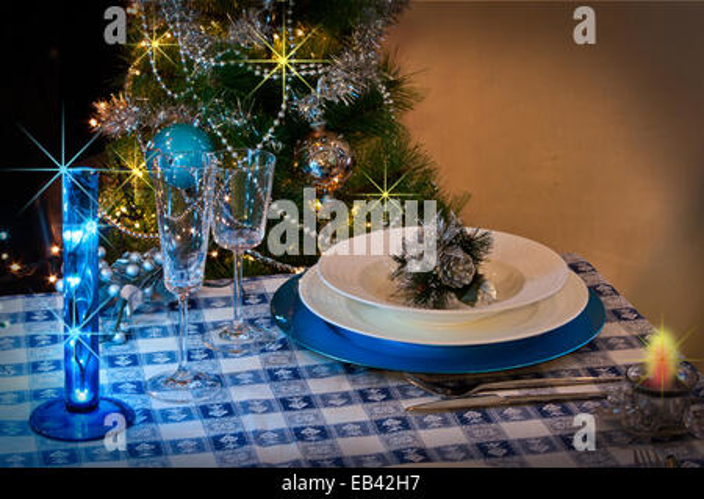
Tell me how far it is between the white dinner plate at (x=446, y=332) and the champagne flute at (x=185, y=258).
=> 26 centimetres
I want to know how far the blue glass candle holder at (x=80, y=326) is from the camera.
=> 115 centimetres
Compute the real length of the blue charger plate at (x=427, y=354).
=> 28 centimetres
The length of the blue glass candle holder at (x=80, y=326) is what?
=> 23 centimetres
